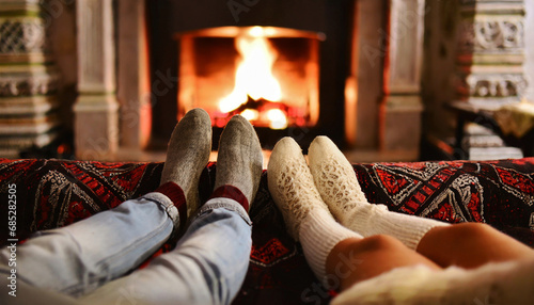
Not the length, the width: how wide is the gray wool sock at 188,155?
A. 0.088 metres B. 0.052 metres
A.

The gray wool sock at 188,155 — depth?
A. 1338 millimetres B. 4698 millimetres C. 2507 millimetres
A.

